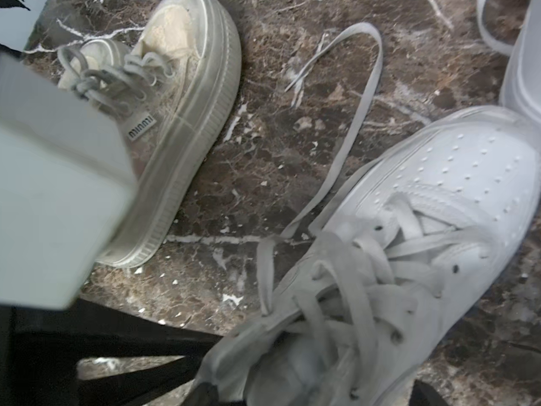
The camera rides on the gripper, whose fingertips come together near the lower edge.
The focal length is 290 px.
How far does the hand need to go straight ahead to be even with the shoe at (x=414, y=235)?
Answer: ~5.6 centimetres
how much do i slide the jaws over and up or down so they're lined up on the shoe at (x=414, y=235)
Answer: right by 4.7 centimetres, up by 2.7 centimetres
